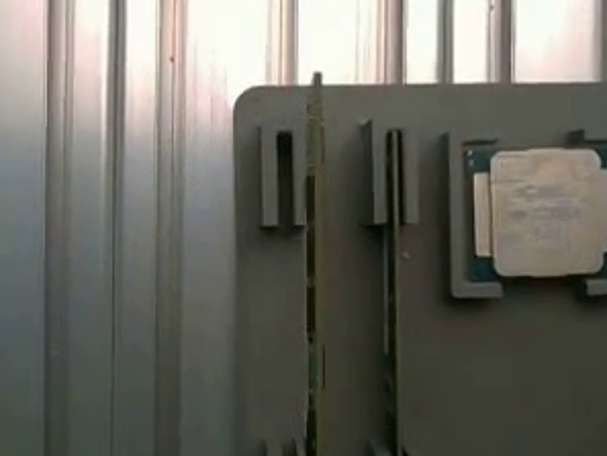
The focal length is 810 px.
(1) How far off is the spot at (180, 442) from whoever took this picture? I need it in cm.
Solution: It's roughly 28.6 cm from the lens.
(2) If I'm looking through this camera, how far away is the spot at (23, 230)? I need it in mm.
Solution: I'd estimate 283 mm.
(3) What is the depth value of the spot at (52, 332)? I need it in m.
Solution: Looks like 0.285 m.
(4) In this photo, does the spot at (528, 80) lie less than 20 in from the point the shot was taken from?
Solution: yes
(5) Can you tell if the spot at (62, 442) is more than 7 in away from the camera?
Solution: yes
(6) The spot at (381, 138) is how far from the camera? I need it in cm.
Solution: Depth: 26.3 cm.
